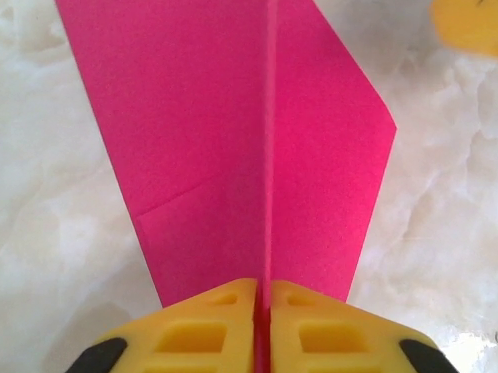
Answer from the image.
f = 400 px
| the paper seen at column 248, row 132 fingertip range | 6 cm |
